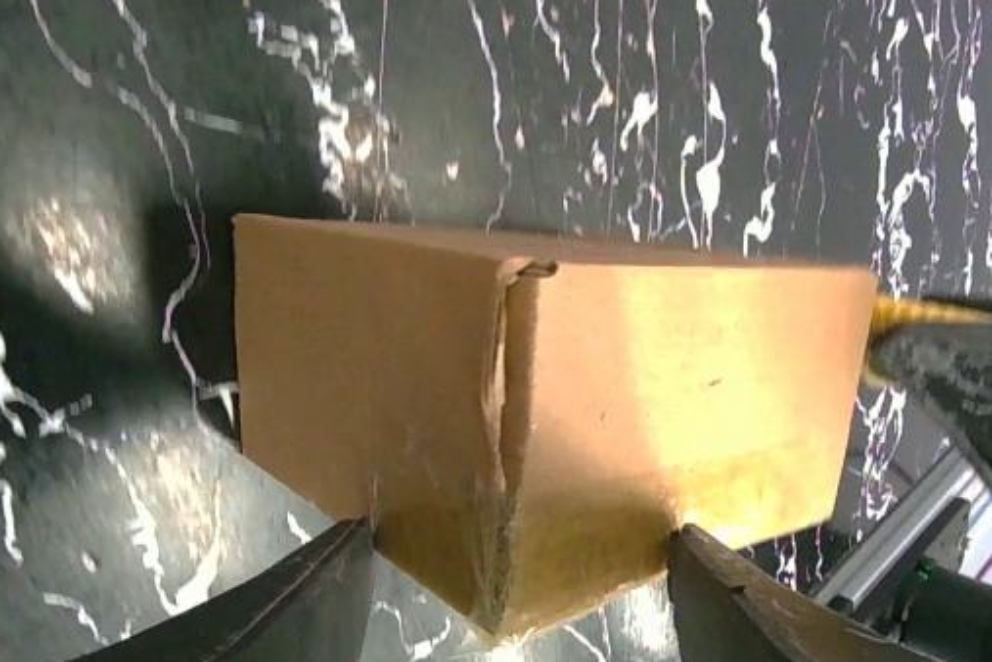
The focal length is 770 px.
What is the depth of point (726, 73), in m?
0.283
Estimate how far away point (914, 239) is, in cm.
42.8
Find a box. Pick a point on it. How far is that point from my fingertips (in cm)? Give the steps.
Where the fingertips would meet: pixel (517, 539), depth ≈ 14.9 cm
Box: pixel (531, 404), depth ≈ 11.3 cm
Forward = object depth - fingertip depth = 11.3 - 14.9 = -3.6 cm
Right of the fingertips ≈ 0.3 cm
Down from the fingertips ≈ -2.5 cm
Distance = √(forward² + right² + down²) = √((-3.6)² + 0.3² + (-2.5)²) = 4.4 cm
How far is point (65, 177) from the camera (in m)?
0.153
